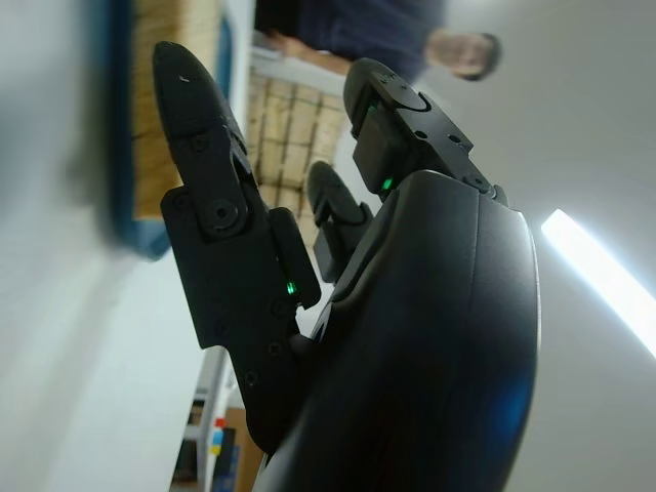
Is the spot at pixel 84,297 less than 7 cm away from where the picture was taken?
No
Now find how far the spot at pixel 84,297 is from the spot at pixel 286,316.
Approximately 11.8 cm
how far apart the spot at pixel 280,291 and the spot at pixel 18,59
Approximately 9.8 cm
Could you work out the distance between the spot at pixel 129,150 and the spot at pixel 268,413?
Approximately 13.1 cm
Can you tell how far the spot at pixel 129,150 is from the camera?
Approximately 14.1 cm
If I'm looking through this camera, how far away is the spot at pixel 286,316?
Approximately 7.4 cm
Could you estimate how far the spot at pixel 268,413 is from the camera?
Approximately 7.0 cm
